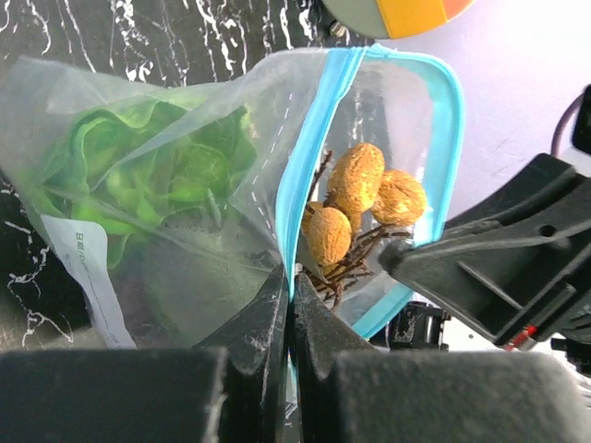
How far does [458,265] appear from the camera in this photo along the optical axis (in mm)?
196

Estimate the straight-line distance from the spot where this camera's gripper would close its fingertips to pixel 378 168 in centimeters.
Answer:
5.3

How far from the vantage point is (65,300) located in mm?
301

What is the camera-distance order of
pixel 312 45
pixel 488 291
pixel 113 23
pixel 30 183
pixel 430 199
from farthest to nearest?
pixel 312 45, pixel 113 23, pixel 30 183, pixel 488 291, pixel 430 199

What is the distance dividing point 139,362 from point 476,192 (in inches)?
32.42

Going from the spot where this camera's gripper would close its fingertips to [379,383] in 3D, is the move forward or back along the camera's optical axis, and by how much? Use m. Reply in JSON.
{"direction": "back", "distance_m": 0.118}

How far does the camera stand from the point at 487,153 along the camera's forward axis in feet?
2.42

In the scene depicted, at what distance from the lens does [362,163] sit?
152 mm

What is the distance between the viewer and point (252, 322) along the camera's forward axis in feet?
0.29

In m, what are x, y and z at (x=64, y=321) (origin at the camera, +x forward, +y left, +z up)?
(0.300, 0.175, -0.076)

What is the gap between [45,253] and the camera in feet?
0.96

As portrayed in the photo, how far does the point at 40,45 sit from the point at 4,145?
0.272ft

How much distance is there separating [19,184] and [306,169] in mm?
238

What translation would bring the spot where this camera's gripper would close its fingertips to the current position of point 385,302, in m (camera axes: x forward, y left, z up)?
(0.056, -0.048, -0.021)

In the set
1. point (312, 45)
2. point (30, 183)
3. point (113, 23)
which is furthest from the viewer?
point (312, 45)

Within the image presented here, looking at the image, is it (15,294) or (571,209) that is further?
(15,294)

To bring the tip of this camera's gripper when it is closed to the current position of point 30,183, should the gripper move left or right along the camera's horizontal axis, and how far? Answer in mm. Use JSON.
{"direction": "left", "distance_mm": 171}

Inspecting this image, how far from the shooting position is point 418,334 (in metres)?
0.57

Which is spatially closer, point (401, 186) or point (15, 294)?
point (401, 186)

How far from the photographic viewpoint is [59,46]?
302mm

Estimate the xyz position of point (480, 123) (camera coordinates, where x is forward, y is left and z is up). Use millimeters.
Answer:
(731, -341, 181)

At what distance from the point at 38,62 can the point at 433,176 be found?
0.946 ft

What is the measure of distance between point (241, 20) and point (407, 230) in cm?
38.2

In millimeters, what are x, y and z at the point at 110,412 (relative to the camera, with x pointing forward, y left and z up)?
(30, 14, -14)

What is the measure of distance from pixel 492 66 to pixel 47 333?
75.3 centimetres

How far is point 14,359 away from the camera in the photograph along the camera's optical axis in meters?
0.03

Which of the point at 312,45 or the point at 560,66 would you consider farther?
the point at 560,66
